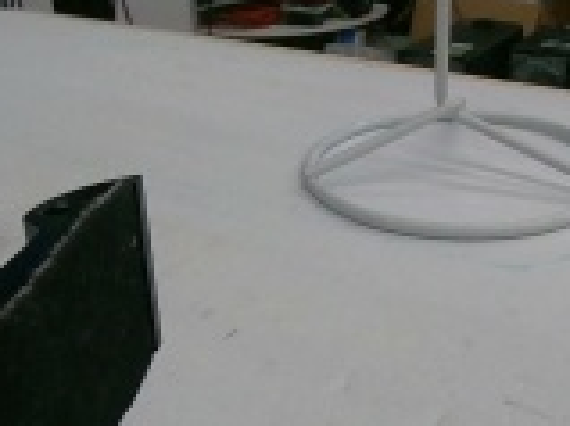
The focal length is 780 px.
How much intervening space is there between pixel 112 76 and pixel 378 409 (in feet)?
1.181

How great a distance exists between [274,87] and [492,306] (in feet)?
0.858

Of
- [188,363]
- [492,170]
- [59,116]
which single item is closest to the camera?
[188,363]

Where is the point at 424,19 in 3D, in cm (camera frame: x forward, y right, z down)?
(274.3, 50.6, -69.8)

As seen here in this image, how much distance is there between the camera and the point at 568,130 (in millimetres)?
358

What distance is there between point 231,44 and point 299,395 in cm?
40.4

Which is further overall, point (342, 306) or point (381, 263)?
point (381, 263)

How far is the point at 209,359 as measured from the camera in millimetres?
228

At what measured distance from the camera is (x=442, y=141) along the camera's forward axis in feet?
1.222

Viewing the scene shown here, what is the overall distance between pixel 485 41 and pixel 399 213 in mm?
1533

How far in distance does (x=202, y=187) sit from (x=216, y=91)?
140mm

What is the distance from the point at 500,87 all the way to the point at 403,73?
0.065 meters

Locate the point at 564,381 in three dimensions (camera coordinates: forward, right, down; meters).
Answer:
(0.204, 0.076, 0.046)

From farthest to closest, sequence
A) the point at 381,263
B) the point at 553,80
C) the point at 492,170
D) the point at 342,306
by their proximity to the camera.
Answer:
the point at 553,80
the point at 492,170
the point at 381,263
the point at 342,306

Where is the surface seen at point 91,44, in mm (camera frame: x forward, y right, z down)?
(591, -139, -124)

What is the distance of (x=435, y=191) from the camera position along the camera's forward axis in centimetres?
32.2

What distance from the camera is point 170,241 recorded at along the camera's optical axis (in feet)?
0.967

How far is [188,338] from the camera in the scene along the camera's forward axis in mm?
238

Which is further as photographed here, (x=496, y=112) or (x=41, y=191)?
(x=496, y=112)

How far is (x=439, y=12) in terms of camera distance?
31.7cm

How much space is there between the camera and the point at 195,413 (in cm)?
20.7

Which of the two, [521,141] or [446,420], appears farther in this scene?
[521,141]

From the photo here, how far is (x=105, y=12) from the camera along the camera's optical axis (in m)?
1.542
